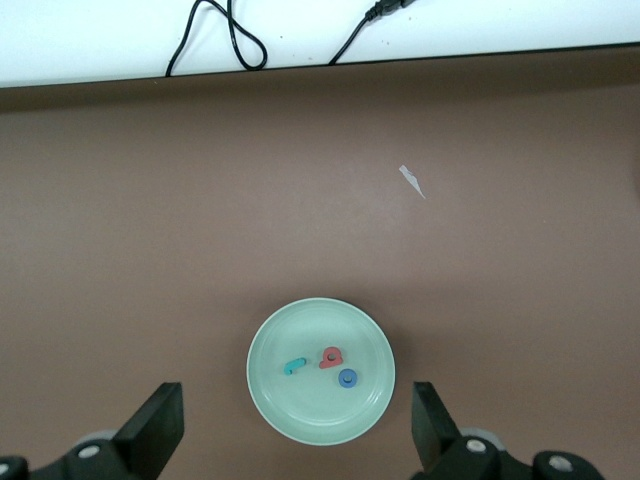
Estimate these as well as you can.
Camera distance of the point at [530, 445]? 0.516 m.
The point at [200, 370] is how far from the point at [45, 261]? 0.283 m.
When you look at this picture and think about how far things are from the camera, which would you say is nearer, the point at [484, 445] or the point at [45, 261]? The point at [484, 445].
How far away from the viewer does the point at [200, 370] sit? 0.551 m.
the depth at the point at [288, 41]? 0.539 m.
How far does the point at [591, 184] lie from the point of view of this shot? 0.506 m.
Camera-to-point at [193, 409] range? 0.553 m.
